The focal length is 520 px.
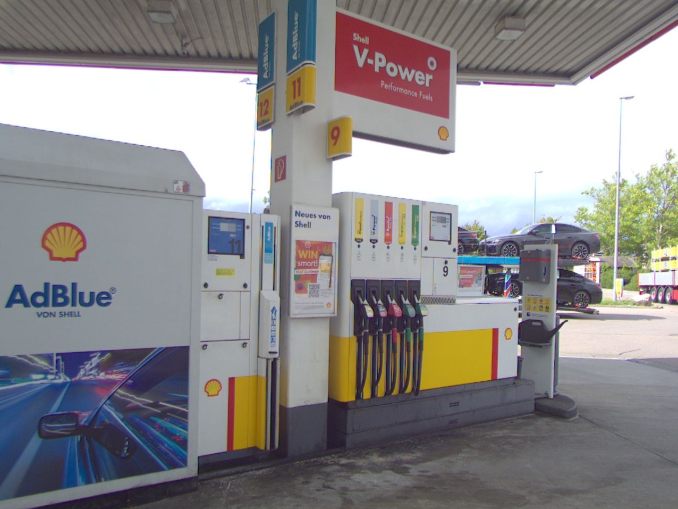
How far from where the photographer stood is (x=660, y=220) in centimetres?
5977

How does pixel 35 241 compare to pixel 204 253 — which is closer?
pixel 35 241

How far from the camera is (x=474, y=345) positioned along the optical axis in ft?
17.6

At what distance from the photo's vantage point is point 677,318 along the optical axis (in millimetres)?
20646

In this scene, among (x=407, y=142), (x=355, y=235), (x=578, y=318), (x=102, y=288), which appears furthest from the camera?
(x=578, y=318)

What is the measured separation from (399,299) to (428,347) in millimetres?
612

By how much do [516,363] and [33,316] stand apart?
16.0 feet

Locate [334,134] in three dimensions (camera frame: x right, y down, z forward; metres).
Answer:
(-0.04, -0.94, 4.34)

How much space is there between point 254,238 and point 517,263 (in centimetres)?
355

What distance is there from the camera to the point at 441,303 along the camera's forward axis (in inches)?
201

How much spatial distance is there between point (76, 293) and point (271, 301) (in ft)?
4.49

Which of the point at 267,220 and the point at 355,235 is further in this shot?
the point at 355,235

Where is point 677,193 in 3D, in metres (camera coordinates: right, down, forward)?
(38.21, -6.63, 61.35)

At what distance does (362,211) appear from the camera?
453 centimetres

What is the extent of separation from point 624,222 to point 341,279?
76829 millimetres

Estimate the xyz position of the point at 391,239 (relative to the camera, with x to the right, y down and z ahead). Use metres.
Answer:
(0.47, -0.12, 4.71)

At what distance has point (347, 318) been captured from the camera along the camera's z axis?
4.43 metres

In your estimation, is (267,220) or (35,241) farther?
(267,220)

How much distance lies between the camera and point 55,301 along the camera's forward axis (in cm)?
305

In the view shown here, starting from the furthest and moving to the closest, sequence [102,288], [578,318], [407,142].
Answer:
[578,318], [407,142], [102,288]

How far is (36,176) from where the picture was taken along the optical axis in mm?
2986

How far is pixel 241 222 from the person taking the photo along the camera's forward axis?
3936mm

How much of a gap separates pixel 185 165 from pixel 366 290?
1.83 metres
